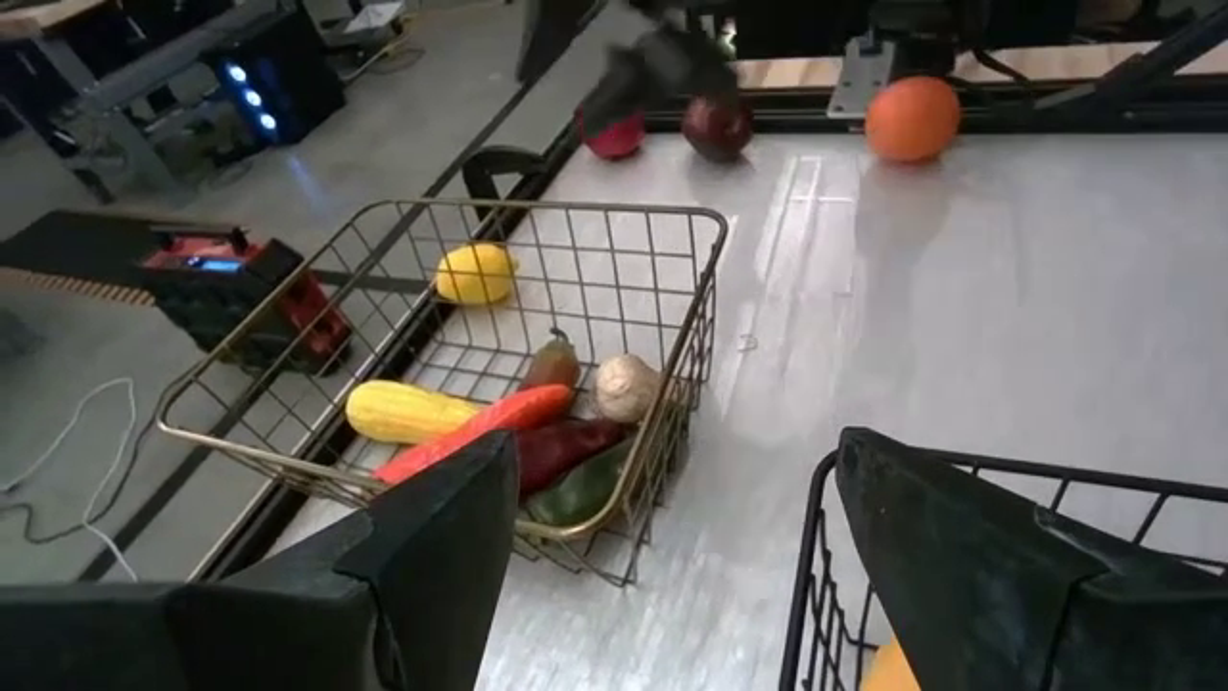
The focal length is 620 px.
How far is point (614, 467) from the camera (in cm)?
36.1
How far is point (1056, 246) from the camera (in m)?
0.471
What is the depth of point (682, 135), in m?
0.704
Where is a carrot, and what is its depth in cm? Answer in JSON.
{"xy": [522, 411], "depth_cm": 38.3}
